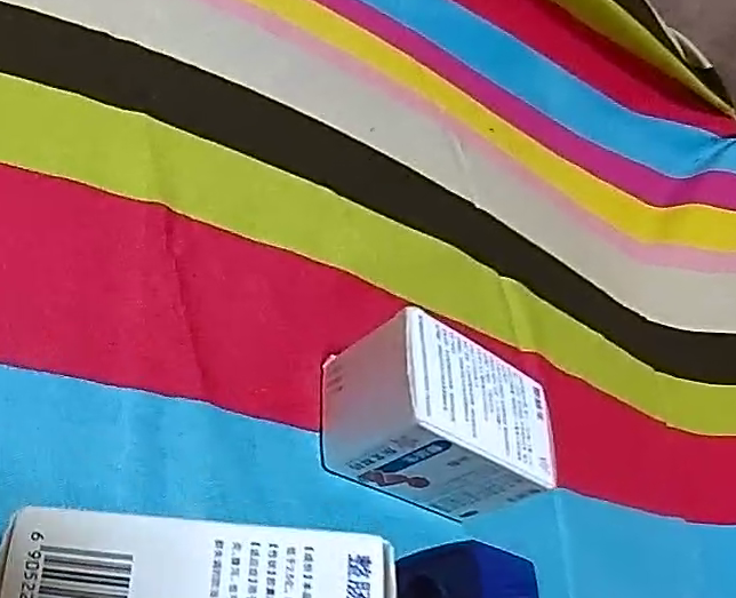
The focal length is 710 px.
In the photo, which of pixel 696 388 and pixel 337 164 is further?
pixel 696 388

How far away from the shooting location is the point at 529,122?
52.5 centimetres

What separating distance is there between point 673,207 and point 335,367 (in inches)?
19.11

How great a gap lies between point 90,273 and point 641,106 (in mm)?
598

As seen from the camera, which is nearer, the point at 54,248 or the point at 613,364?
the point at 54,248

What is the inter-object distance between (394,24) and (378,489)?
33.9 centimetres

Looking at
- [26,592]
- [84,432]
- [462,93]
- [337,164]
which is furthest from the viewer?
[462,93]

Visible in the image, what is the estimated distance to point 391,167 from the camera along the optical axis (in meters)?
0.33

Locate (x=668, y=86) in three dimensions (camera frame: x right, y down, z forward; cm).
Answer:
(30.5, -22.6, 64.3)

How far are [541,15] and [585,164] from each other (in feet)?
0.45

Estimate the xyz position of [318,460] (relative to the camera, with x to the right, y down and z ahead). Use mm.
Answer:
(-15, 48, 206)

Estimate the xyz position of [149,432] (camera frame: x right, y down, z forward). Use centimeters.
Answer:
(-5.6, 3.4, 17.1)

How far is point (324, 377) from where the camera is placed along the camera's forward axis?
22.3 cm

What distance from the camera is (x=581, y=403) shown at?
0.35 meters

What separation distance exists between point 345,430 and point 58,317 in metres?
0.09

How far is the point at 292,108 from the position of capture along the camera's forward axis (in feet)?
0.99

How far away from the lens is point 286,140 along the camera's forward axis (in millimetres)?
283

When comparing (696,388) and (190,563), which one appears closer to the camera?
(190,563)

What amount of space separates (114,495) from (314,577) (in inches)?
2.68

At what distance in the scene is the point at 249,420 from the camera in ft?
0.64

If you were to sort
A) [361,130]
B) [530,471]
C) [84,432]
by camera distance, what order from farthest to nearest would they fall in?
1. [361,130]
2. [530,471]
3. [84,432]

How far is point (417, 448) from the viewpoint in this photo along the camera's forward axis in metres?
0.19

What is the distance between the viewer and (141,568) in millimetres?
105
